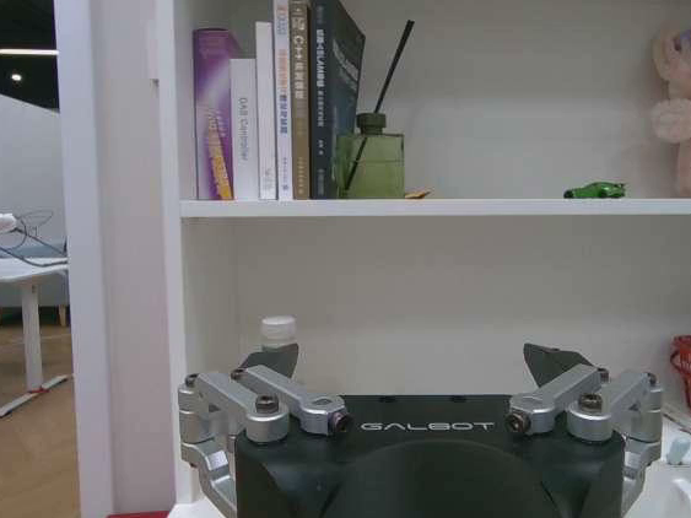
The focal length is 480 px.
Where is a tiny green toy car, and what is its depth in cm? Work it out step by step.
Pixel: (597, 189)
Edges: (568, 190), (625, 190)
Size in the image = 625 - 568 = 57 px
True size ≈ 7.5 cm
Distance = focal length · true size / size in the image = 480 · 7.5 / 57 = 63.2 cm
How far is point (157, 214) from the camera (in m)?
0.770
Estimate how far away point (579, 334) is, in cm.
82.1
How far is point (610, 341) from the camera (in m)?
0.826
